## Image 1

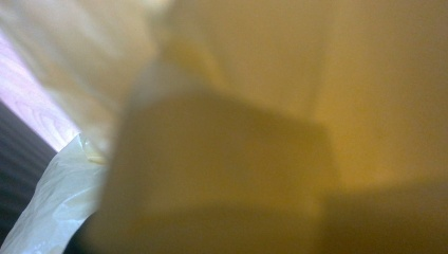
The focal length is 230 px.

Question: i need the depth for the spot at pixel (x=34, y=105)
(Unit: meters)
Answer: 0.295 m

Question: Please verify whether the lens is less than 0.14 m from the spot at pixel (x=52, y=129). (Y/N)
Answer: N

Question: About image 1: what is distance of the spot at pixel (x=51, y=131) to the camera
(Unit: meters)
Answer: 0.279 m

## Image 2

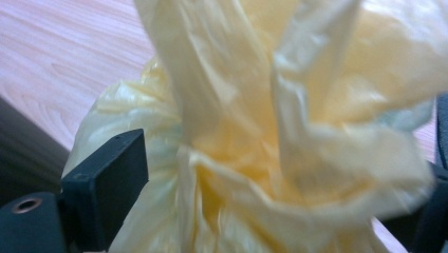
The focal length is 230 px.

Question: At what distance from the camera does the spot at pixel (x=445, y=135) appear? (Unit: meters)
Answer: 0.256 m

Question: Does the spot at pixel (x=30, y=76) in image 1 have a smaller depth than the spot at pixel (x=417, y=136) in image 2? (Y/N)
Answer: N

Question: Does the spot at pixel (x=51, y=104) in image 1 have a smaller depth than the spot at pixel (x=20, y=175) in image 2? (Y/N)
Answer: N

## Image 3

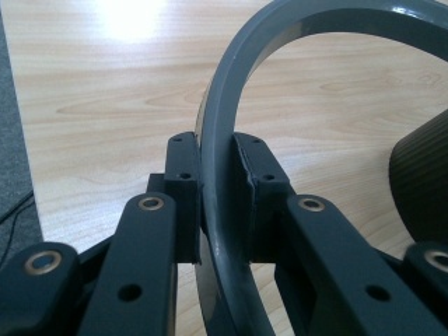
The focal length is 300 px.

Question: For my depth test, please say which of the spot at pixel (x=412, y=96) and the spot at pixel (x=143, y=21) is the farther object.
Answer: the spot at pixel (x=412, y=96)

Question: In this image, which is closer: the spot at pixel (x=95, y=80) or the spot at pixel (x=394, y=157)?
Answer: the spot at pixel (x=95, y=80)

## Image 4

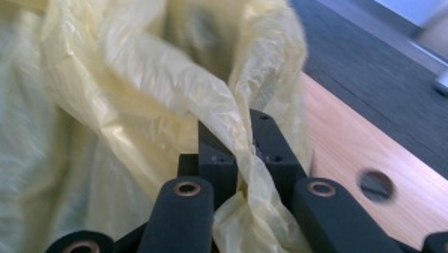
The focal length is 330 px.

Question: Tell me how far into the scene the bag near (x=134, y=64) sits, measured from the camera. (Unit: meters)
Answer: 0.148 m

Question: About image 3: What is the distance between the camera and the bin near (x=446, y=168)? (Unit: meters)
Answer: 0.295 m

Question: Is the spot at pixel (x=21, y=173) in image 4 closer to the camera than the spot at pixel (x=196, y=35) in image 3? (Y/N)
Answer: Y

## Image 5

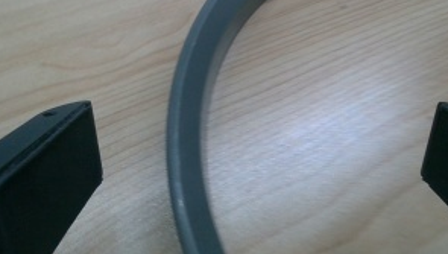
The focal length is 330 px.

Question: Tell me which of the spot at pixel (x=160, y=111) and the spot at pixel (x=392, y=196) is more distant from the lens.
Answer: the spot at pixel (x=160, y=111)

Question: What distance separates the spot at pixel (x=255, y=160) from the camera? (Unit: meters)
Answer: 0.137 m

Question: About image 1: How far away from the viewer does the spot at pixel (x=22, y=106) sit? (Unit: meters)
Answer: 0.293 m

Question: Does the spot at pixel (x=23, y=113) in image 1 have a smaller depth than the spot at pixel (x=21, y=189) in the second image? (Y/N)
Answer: N

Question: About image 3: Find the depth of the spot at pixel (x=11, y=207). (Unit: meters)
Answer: 0.734 m

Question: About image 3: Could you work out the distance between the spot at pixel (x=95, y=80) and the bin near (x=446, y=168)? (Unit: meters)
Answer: 0.328 m

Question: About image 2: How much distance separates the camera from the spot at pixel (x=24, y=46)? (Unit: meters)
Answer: 0.322 m

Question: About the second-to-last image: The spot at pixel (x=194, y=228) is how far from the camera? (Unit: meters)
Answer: 0.060 m

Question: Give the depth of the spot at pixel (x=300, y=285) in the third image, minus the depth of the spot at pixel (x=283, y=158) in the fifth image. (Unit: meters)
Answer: -0.061 m

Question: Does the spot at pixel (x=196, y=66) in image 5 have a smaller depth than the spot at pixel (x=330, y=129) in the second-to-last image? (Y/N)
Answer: Y

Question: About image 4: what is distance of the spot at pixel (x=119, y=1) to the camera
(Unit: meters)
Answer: 0.180 m

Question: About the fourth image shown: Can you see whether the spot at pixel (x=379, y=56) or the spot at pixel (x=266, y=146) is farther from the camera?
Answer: the spot at pixel (x=379, y=56)

